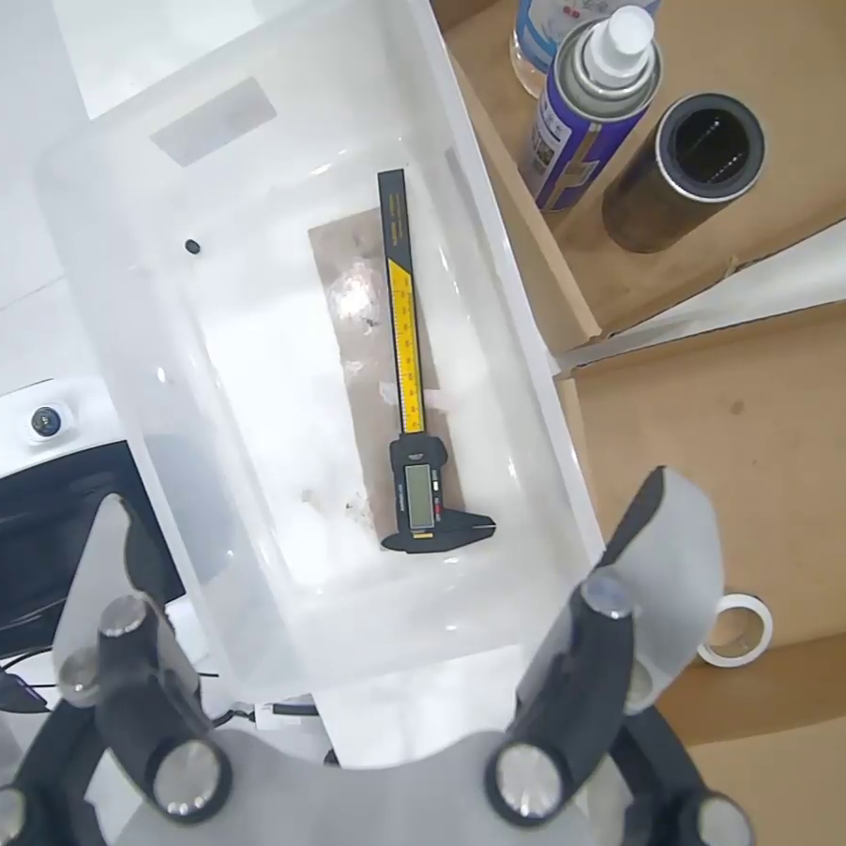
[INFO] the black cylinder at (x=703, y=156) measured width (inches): 2
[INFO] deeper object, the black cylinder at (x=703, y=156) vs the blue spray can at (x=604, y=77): black cylinder
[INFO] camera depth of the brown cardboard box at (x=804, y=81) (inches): 9
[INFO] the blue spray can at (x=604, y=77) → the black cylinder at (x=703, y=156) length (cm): 8
